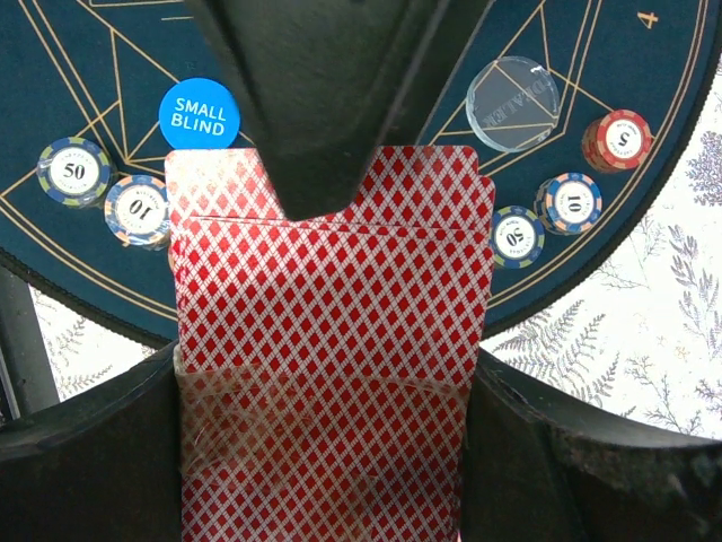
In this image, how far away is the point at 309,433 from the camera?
10.5cm

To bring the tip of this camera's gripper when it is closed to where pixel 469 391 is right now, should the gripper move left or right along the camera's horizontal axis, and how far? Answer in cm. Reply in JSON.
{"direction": "right", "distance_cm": 3.5}

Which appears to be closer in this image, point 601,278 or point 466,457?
point 466,457

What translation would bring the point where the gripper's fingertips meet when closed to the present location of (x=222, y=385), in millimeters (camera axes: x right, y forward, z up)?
(-17, -47, -4)

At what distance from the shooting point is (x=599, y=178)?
0.36m

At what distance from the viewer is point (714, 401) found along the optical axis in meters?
0.38

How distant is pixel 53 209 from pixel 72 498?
28.0 centimetres

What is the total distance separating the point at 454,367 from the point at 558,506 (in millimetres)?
43

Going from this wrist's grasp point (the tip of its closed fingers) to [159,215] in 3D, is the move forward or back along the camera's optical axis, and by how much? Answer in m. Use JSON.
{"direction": "forward", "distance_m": 0.121}

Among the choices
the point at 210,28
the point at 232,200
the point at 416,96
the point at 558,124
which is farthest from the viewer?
the point at 558,124

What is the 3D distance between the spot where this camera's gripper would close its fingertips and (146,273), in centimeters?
19.6

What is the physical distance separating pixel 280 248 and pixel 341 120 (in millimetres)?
33

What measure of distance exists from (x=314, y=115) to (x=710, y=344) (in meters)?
0.41

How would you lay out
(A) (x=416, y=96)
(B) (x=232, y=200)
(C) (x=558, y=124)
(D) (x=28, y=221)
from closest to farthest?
(B) (x=232, y=200), (A) (x=416, y=96), (D) (x=28, y=221), (C) (x=558, y=124)

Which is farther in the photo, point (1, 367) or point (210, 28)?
point (1, 367)

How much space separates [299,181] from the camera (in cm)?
8.2

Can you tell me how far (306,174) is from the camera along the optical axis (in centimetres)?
8.1

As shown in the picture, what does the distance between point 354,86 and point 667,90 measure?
0.38 meters

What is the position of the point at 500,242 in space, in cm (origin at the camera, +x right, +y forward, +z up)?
(8.8, 31.8, 1.8)

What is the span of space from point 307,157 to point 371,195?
0.02m

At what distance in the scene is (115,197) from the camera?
0.27 m

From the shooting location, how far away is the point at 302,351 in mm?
102

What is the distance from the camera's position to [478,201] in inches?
4.02

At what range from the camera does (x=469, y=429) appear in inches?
4.17

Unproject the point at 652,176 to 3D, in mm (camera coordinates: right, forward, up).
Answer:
(209, 365, 68)

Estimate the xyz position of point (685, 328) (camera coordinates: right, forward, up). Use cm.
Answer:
(23.8, 37.5, -4.2)

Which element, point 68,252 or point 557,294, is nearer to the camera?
point 68,252
